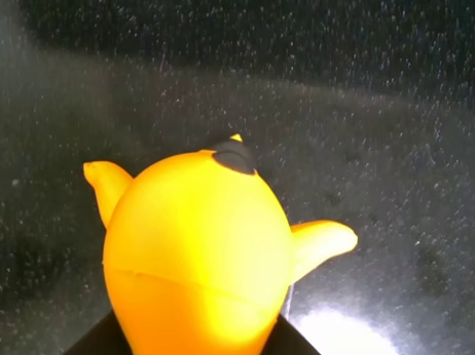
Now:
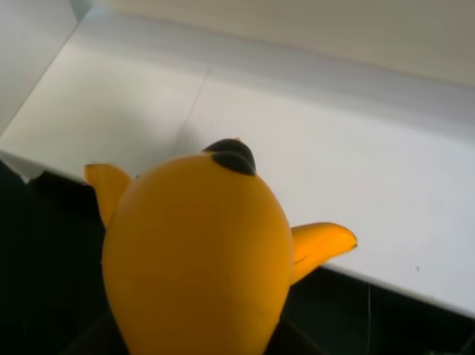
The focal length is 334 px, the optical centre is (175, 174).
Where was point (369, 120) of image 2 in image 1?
out of view
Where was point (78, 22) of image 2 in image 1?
out of view
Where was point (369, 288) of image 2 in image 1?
out of view
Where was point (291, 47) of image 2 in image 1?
out of view
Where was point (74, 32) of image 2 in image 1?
out of view
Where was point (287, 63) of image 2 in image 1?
out of view
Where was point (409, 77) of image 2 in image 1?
out of view
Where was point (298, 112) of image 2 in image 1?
out of view
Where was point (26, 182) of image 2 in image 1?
out of view
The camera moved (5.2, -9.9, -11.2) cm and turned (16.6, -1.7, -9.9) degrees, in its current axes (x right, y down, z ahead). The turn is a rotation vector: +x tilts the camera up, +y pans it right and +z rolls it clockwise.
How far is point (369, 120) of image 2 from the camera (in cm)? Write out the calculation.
Same point in image 1: out of view, so can't triangulate
Depth ≈ 29.5 cm
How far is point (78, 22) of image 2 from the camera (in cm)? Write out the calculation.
Same point in image 1: out of view, so can't triangulate
Depth ≈ 37.6 cm
